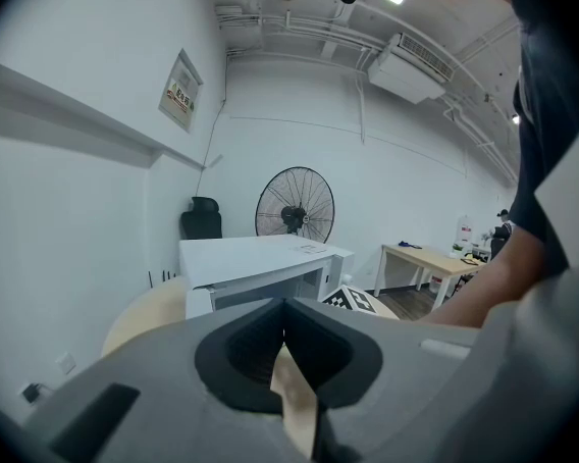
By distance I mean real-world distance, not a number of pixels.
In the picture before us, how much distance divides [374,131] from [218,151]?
1974mm

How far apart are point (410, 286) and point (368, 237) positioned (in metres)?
1.294

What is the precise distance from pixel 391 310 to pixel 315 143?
7.400 ft

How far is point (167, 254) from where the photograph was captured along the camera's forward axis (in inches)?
40.15

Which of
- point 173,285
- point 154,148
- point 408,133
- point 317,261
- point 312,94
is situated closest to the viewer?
point 317,261

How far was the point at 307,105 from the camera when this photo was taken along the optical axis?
1537 millimetres

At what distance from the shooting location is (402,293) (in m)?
2.050

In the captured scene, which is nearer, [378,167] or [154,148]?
[154,148]

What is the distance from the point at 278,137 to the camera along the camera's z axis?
1575 millimetres

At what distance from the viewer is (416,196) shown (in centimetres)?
189.4

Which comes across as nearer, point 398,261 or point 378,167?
point 378,167

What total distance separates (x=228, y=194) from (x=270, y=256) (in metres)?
1.476

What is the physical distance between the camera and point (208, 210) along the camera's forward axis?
1.397 metres

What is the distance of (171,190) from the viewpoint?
0.997 metres

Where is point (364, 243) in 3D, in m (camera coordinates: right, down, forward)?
(0.971, 0.157, 1.899)

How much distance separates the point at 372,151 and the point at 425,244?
172.9 centimetres

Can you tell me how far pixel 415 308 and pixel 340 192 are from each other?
6.076 feet

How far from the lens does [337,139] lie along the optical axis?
164.8 centimetres

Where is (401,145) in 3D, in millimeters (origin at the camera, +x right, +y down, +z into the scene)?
(1595, -1200, 1739)

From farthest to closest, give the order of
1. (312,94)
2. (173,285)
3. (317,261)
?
(312,94) > (173,285) > (317,261)

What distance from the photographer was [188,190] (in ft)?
4.034

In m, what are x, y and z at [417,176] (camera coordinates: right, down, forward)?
(1.906, -0.785, 1.845)

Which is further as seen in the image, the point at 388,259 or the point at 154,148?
the point at 388,259
